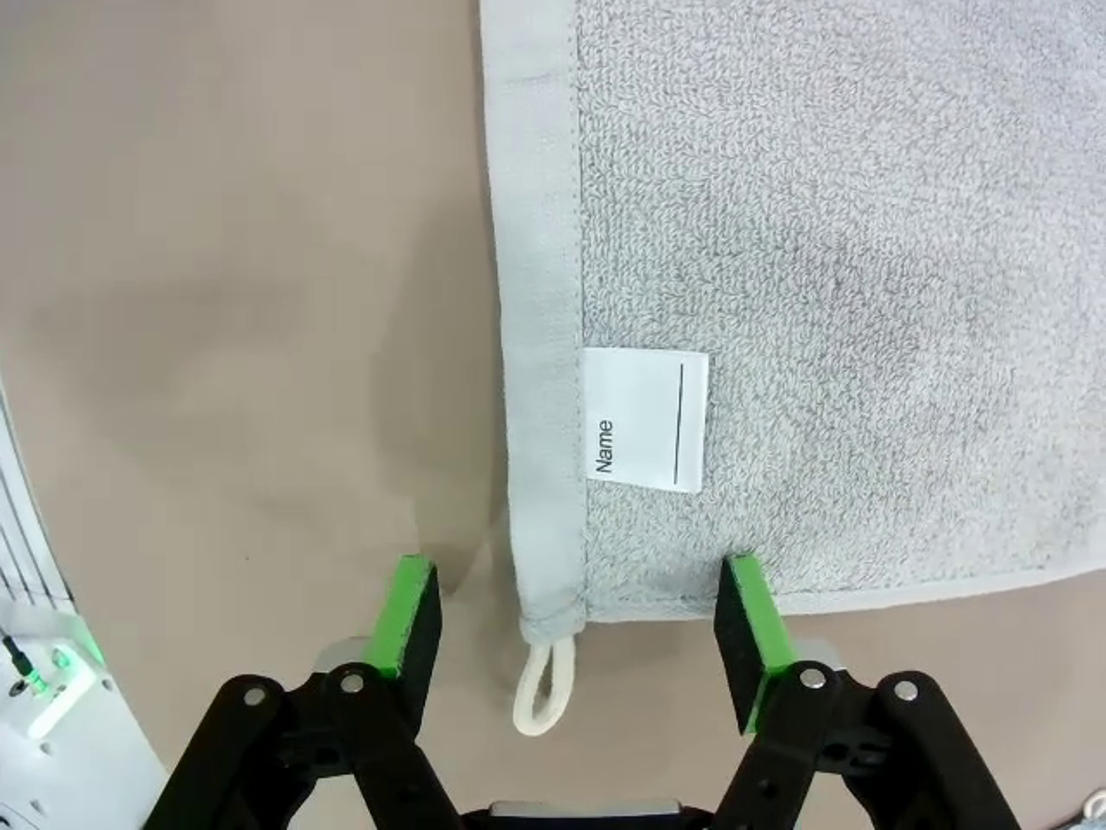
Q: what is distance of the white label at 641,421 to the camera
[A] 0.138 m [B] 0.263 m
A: A
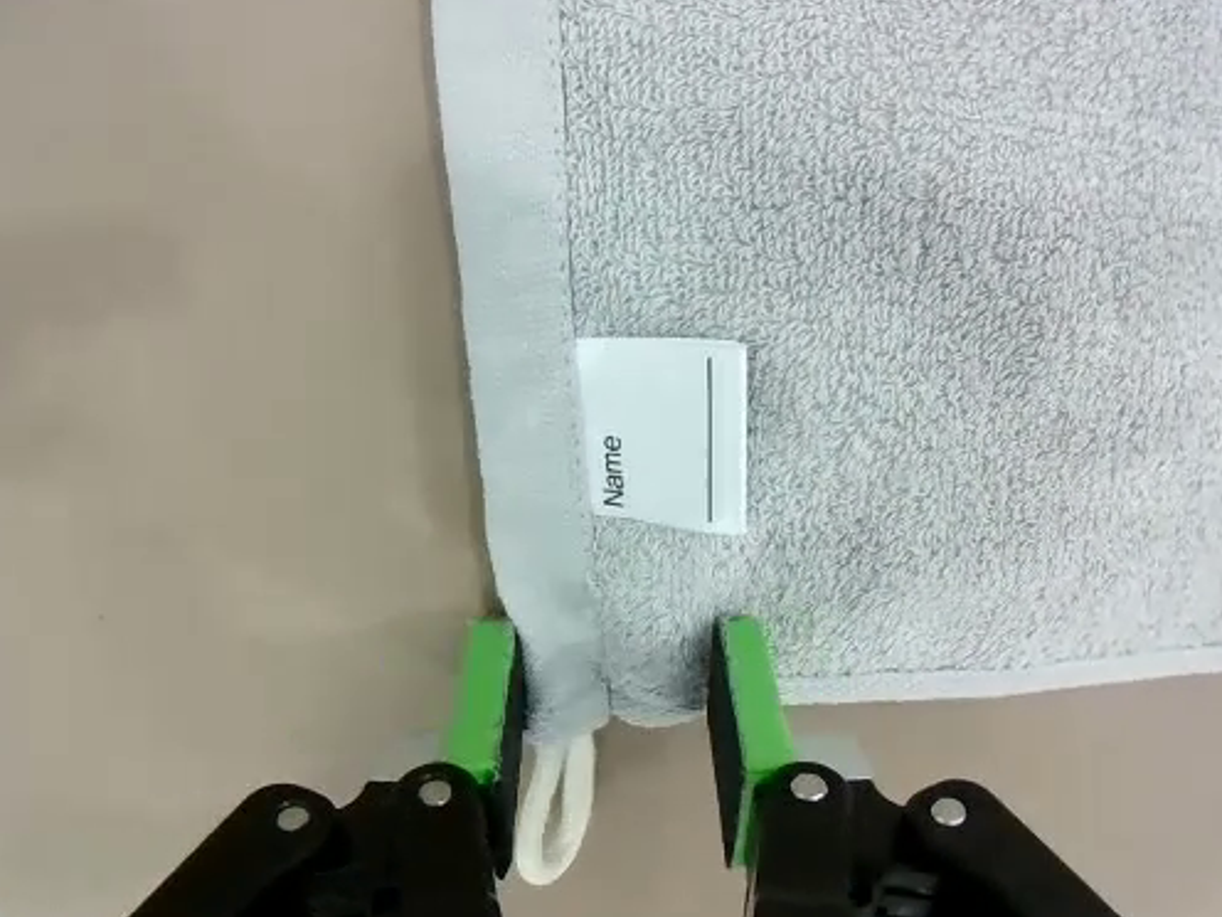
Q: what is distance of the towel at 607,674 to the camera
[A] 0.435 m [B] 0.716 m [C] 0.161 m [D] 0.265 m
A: C
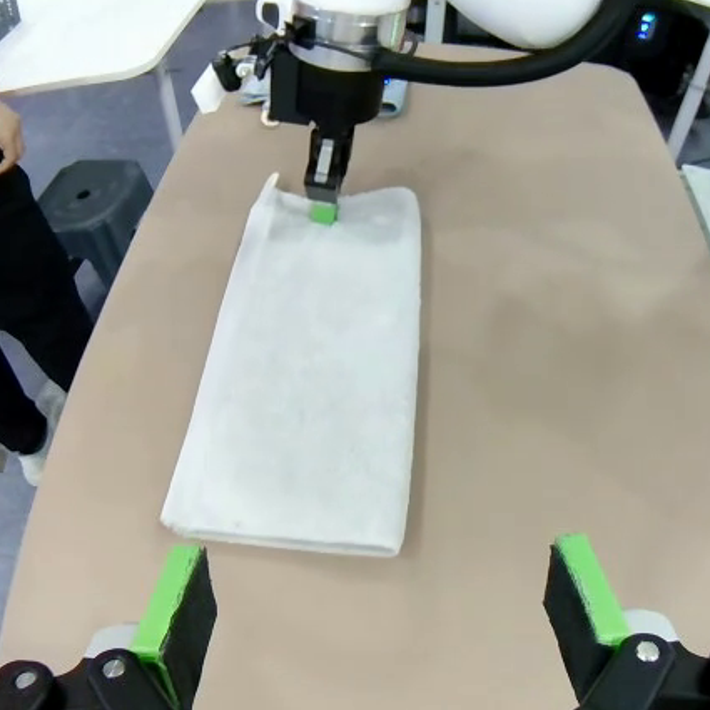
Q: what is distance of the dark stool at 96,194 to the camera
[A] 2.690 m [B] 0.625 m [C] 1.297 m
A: C
